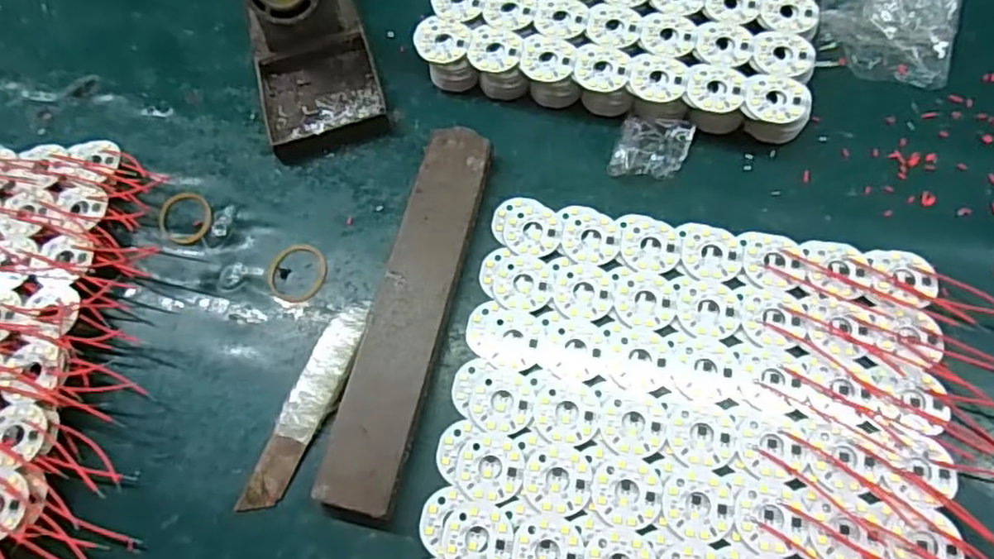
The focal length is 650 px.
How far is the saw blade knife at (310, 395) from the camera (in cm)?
31.2
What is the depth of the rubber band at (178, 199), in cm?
36.5
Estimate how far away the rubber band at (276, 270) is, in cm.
34.6
